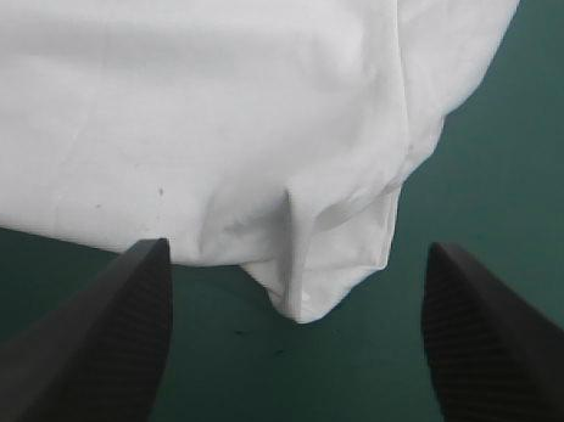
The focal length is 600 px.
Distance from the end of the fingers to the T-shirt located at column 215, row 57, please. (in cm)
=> 16 cm
